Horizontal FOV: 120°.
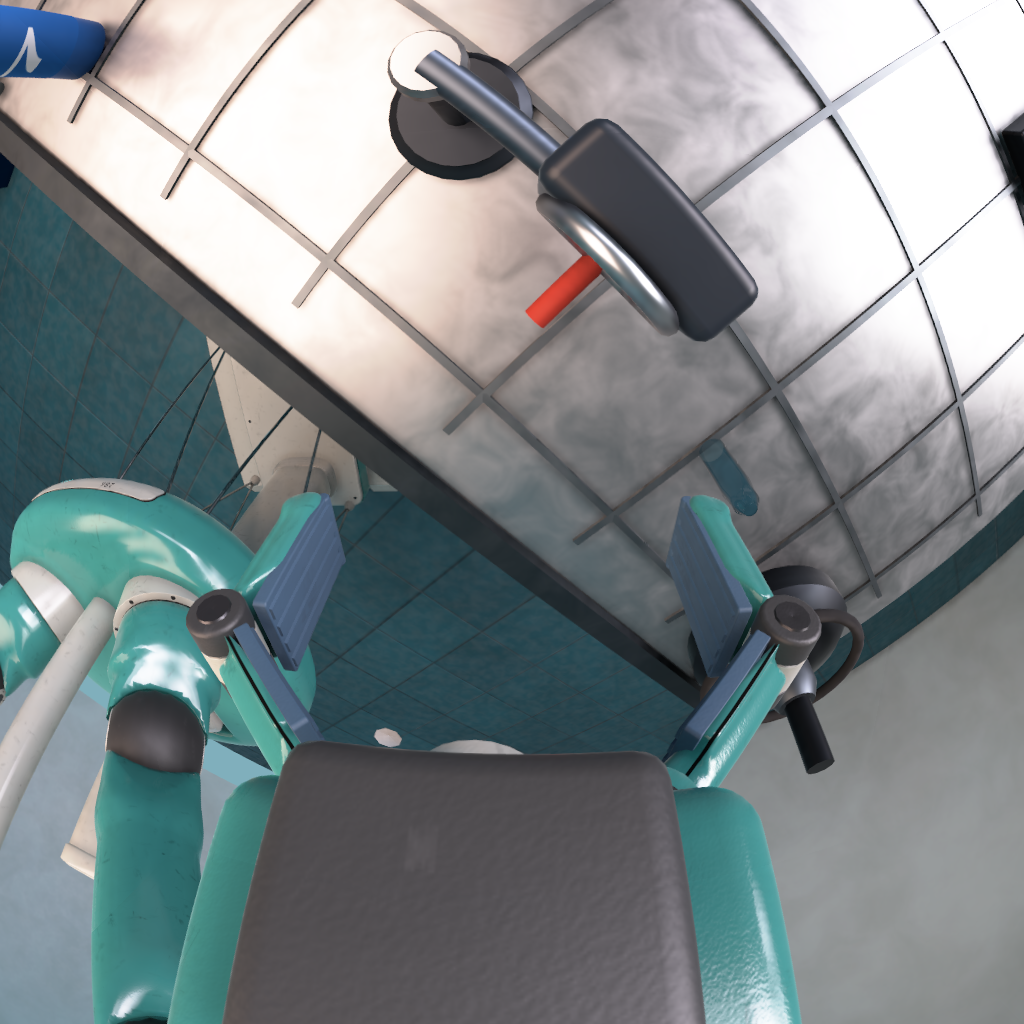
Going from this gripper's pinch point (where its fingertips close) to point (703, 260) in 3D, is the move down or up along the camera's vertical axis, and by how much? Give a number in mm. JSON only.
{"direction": "up", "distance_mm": 92}

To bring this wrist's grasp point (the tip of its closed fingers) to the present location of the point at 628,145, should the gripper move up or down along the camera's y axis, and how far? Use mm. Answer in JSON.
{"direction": "up", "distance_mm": 125}

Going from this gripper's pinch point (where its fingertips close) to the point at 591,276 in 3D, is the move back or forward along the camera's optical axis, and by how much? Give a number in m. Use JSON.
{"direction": "forward", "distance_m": 0.062}

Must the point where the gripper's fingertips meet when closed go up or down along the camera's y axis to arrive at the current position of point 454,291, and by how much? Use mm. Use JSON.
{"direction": "up", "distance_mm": 184}

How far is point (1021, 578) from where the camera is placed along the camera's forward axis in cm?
150.3

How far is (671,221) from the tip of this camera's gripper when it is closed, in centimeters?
11.7

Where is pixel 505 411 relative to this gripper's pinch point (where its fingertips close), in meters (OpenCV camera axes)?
(-0.004, -0.093, 0.291)

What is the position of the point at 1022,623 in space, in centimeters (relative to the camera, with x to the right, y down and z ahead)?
(248.5, 54.3, 140.1)

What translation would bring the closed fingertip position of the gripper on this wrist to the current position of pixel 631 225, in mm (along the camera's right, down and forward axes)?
(42, -100, 5)

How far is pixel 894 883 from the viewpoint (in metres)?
1.224

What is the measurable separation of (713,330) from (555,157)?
83 mm

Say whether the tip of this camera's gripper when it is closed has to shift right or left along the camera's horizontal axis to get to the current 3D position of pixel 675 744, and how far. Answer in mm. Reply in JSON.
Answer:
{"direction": "right", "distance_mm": 30}

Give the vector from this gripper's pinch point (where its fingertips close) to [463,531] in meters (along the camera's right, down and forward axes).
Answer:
(-0.047, 0.015, 0.355)

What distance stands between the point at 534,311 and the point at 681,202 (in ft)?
0.289

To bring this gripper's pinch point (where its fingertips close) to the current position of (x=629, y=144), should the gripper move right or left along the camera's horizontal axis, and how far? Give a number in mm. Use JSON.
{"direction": "right", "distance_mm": 41}

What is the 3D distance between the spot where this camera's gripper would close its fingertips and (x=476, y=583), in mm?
1597

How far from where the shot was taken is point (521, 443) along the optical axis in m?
0.451

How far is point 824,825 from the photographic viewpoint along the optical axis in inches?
66.42

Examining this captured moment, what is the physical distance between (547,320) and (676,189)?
8.9 centimetres

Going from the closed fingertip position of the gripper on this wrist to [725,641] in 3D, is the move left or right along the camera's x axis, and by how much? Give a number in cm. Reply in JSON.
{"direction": "right", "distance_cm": 4.9}
